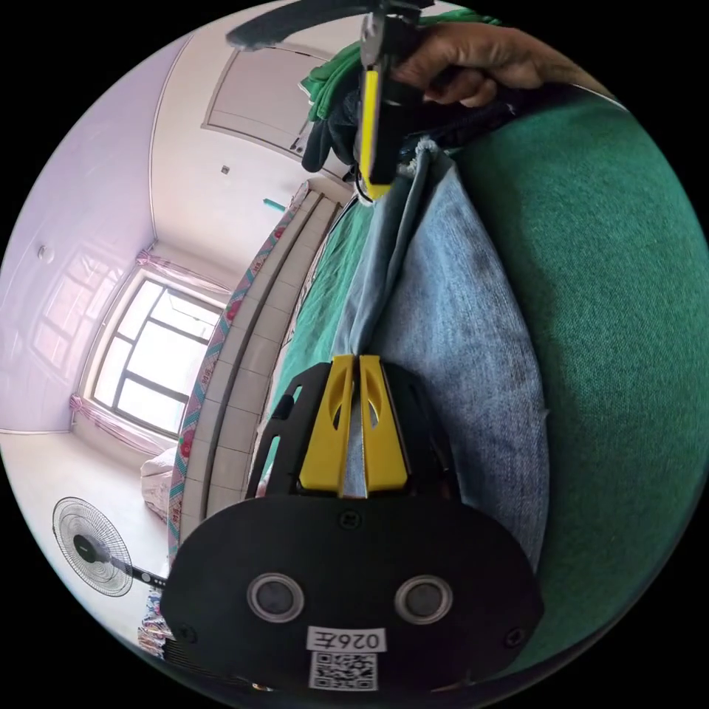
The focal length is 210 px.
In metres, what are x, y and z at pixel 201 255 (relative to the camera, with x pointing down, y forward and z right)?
(-1.488, 2.197, -2.161)

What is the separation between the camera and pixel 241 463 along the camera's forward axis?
107.2 centimetres

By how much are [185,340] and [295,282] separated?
5.608 feet

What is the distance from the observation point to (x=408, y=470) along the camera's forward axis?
0.07m

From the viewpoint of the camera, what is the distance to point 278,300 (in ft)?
4.58

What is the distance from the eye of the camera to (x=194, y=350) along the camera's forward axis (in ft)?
6.72

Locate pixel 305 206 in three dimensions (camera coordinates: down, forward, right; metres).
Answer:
(-1.506, 1.653, -0.496)

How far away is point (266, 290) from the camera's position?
135.1cm

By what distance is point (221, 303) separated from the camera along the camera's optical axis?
235.7 cm

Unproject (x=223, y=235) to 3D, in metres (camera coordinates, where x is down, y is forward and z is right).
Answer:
(-1.718, 2.186, -1.821)

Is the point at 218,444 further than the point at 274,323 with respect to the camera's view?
No

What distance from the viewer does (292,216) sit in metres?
1.56

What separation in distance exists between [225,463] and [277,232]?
1742 mm

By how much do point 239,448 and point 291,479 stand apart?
132.7 cm

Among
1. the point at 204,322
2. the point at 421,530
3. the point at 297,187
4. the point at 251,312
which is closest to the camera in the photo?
the point at 421,530

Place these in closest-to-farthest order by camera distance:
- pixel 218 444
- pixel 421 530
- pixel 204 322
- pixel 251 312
pixel 421 530
pixel 218 444
pixel 251 312
pixel 204 322

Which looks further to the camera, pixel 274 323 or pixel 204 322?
pixel 204 322

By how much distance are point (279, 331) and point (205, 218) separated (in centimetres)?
224.3

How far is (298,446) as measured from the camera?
2.80 inches

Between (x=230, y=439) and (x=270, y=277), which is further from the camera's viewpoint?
(x=270, y=277)

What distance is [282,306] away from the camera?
140.8cm

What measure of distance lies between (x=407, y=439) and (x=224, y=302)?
301.9 centimetres

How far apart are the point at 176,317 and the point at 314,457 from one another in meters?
3.04
